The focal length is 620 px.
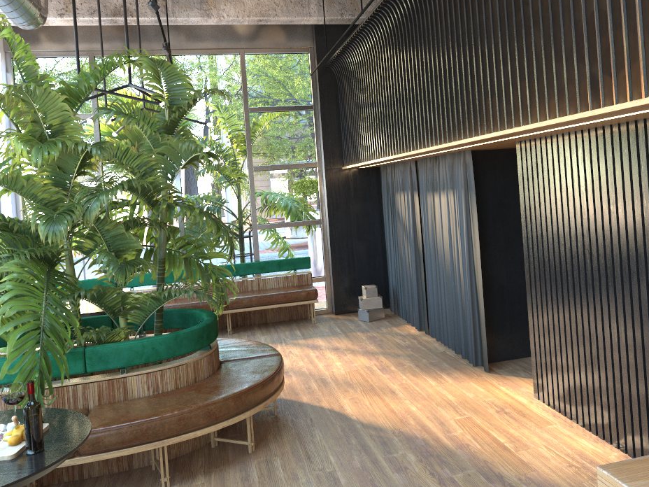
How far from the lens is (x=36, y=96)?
4517mm

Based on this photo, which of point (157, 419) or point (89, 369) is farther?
point (89, 369)

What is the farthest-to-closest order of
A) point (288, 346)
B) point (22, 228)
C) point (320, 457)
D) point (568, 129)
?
point (288, 346) → point (22, 228) → point (320, 457) → point (568, 129)

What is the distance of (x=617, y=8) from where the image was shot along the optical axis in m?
2.69

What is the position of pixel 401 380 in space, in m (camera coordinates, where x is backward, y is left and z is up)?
(-5.66, -0.70, -1.23)

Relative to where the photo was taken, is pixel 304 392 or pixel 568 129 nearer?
pixel 568 129

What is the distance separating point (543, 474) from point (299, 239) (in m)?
5.61

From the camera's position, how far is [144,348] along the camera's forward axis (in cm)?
436

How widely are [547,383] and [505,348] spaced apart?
4.09ft

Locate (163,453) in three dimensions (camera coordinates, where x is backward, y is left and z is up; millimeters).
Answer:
(-4468, 1080, -1414)

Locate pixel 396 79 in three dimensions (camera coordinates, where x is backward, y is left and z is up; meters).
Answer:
(-6.03, -0.71, 1.63)

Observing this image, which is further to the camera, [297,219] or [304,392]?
[297,219]

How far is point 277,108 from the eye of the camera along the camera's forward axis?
28.3 ft

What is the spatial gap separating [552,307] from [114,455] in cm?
305

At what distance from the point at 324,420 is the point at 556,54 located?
3169 mm

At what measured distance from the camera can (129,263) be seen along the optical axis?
178 inches

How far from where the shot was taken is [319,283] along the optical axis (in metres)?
8.97

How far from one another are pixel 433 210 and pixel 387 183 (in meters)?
1.74

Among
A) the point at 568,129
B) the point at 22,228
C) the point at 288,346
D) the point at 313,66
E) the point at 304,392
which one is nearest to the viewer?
the point at 568,129

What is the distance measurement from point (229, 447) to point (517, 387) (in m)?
2.36

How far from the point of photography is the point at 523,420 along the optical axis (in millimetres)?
4496

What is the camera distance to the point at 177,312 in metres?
5.41

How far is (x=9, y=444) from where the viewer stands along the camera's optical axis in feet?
9.33
